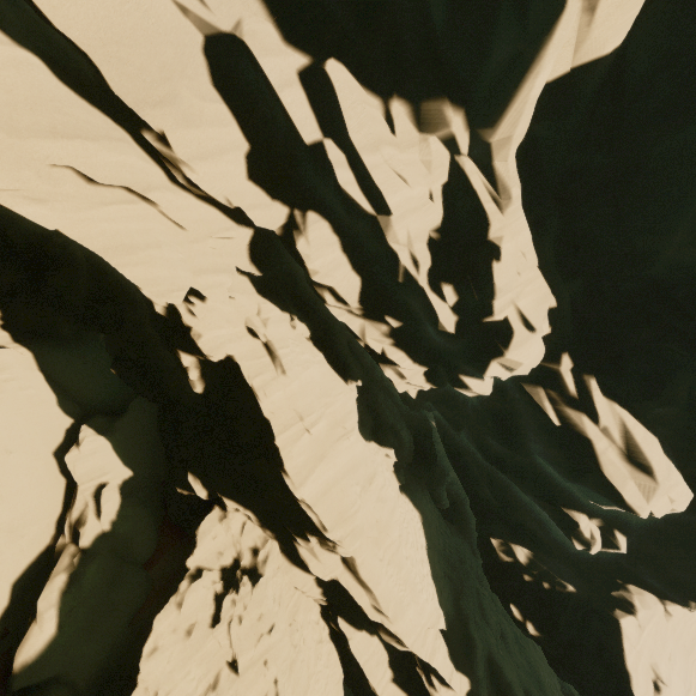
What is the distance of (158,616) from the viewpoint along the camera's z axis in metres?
11.4

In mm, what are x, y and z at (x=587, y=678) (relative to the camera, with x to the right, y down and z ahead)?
(9772, 13527, 16110)

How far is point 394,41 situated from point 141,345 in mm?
12738

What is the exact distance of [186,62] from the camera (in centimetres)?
818

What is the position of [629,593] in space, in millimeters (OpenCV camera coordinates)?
(13009, 11377, 18273)

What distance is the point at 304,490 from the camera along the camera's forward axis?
1256cm

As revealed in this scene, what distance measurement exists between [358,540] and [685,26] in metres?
17.5

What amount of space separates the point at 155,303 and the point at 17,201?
439 centimetres

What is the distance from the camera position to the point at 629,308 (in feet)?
49.8

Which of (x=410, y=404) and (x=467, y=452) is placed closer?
(x=410, y=404)

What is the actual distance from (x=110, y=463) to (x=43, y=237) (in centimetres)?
952

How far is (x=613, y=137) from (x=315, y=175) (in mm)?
9889

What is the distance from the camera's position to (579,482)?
49.9ft

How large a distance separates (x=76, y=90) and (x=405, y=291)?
9.65 metres

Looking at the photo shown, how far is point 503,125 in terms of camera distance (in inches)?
381

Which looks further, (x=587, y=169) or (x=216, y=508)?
(x=216, y=508)

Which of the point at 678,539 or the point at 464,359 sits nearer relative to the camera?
the point at 464,359

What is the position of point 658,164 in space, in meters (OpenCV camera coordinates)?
(10.56, -6.26, 13.37)

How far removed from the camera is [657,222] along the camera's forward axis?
1457 cm

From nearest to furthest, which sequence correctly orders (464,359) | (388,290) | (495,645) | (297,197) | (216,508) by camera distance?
(297,197) → (388,290) → (464,359) → (216,508) → (495,645)

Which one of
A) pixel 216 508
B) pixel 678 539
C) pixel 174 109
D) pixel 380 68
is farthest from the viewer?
pixel 678 539

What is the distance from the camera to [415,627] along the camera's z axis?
51.1ft

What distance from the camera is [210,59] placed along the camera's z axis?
850 centimetres
